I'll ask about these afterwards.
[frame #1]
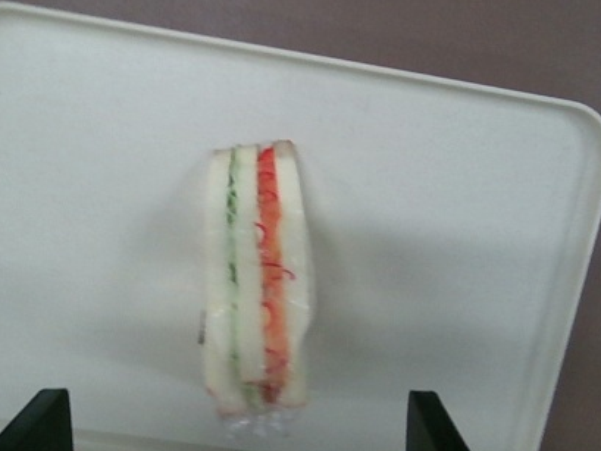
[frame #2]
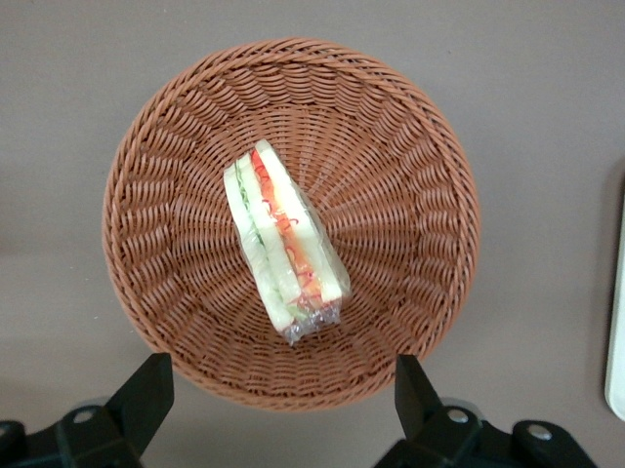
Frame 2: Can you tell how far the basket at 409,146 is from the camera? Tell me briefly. About 30.3 cm.
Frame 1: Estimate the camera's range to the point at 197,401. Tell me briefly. Around 35.7 cm.
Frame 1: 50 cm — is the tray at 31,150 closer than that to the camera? Yes.
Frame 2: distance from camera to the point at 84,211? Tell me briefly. Maybe 34.4 cm.
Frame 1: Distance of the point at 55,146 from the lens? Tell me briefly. Somewhere near 32.1 cm.
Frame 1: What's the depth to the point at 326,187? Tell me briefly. It's roughly 33.5 cm from the lens.
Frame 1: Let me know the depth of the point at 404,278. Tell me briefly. Its depth is about 34.9 cm.
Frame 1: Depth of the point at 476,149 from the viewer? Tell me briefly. I'd say 33.6 cm.
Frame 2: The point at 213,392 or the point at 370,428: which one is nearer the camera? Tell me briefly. the point at 213,392
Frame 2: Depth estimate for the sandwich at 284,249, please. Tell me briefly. 24.3 cm or so.
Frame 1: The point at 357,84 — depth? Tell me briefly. It's about 32.4 cm away.
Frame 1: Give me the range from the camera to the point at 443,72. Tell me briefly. 32.7 cm or so.
